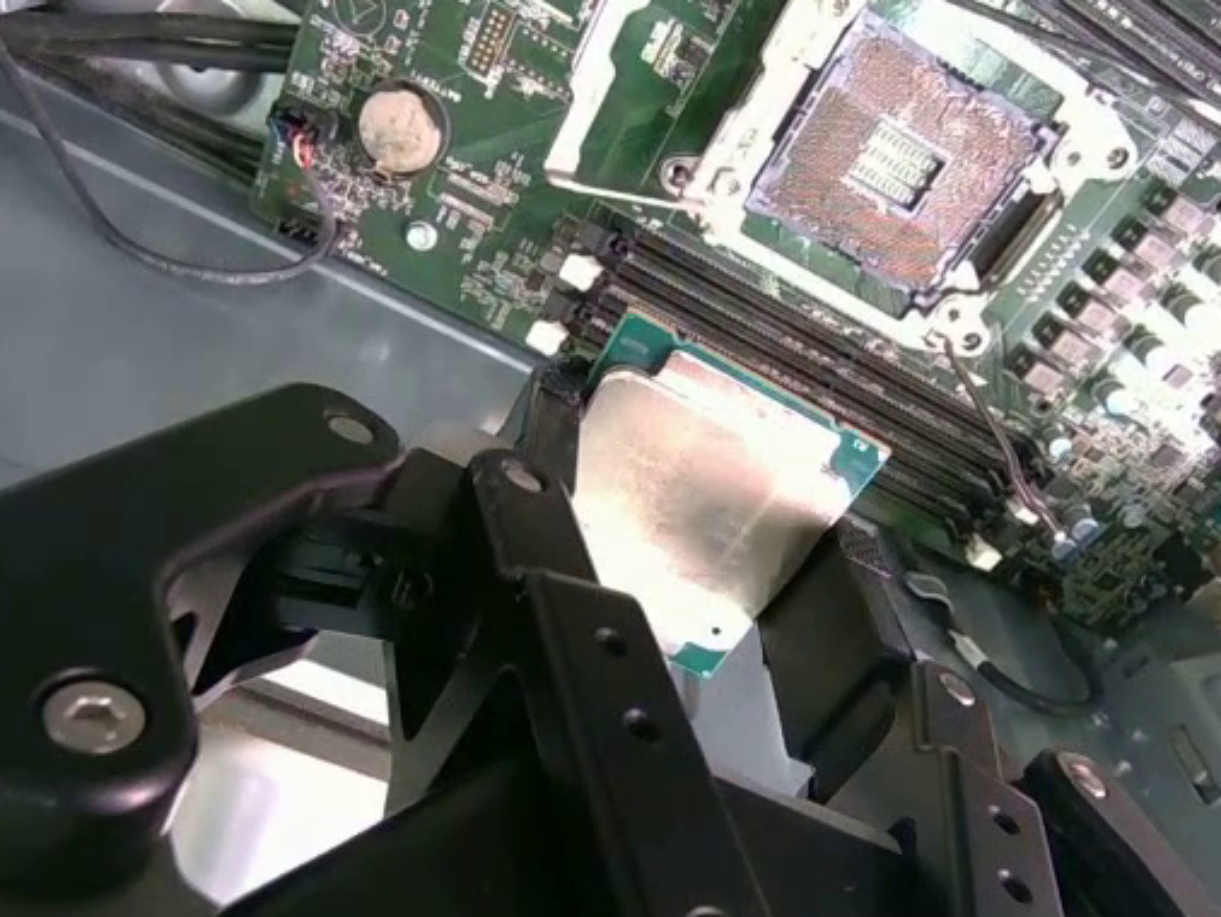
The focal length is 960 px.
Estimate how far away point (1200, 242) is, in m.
0.247
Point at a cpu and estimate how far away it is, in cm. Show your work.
Location: (700, 486)
Edges: (590, 396), (794, 566)
Span in the image = sqrt((794 - 590)**2 + (566 - 396)**2) = 266 px
Physical span ~ 4.3 cm
Depth = focal length * physical span / span in the image = 960 * 4.3 / 266 = 15.5 cm
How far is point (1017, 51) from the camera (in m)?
0.222
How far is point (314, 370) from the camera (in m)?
0.220
